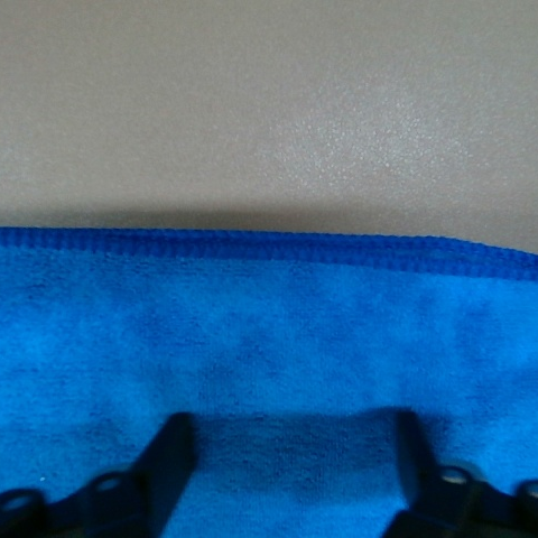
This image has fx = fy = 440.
Prompt: Would you say the blue cloth near (293, 341) is less than 0.034 m from the gripper's fingertips? (yes/no)
Response: No

